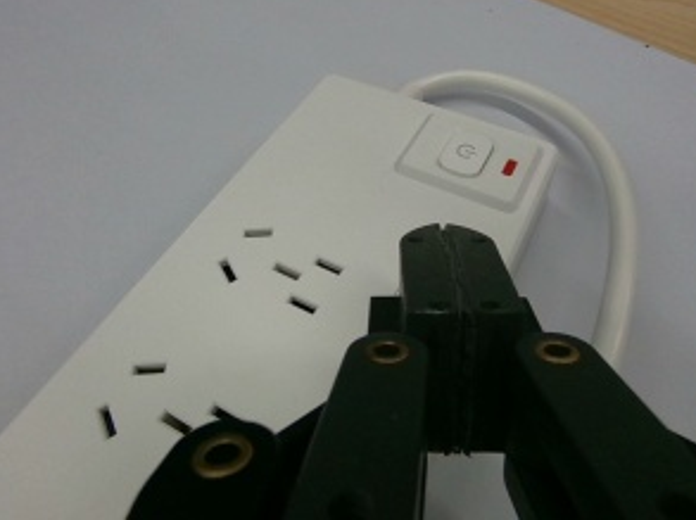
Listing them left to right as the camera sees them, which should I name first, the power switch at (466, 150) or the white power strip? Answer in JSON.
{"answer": "the white power strip"}
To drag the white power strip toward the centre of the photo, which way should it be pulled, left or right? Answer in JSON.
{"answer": "right"}
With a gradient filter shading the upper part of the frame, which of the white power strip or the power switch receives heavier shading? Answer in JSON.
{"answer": "the power switch"}
